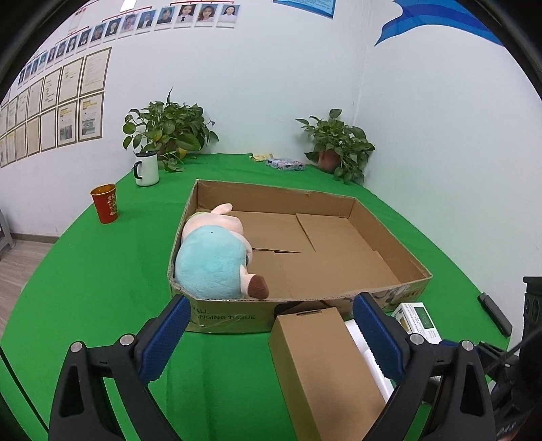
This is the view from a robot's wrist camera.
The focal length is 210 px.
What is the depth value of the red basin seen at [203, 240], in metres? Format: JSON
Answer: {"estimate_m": null}
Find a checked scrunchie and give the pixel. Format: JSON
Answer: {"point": null}
Point to the green table, then give the depth in metres. Format: JSON
Answer: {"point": [101, 271], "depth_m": 0.291}
Depth of point [114, 159] from the viewer, in metres? Format: JSON
Answer: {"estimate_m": 1.036}
Give the pixel coordinates of a shallow cardboard tray. Format: JSON
Answer: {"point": [382, 234]}
I'd like the distance from the camera to the long brown carton seen at [322, 366]. Use metres. Format: JSON
Answer: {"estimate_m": 0.177}
Where in the image do you see a plush pig, and how far from the camera (in metres)? Format: JSON
Answer: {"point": [216, 257], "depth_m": 0.233}
